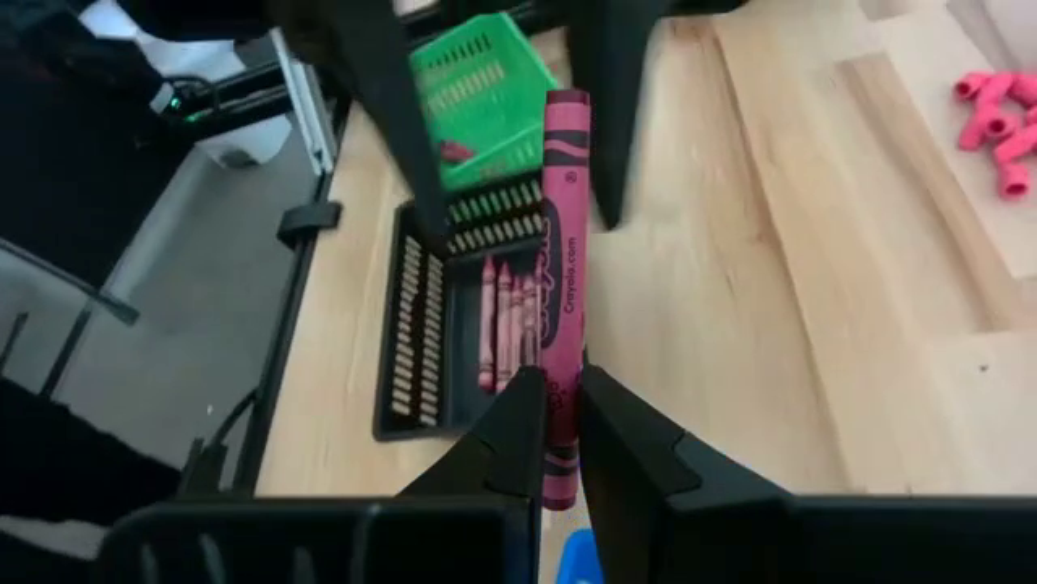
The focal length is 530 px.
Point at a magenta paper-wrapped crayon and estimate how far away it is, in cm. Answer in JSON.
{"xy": [567, 112], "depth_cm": 9.1}
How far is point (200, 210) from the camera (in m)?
2.033
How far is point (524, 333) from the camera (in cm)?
31.4
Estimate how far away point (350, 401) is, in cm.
34.2
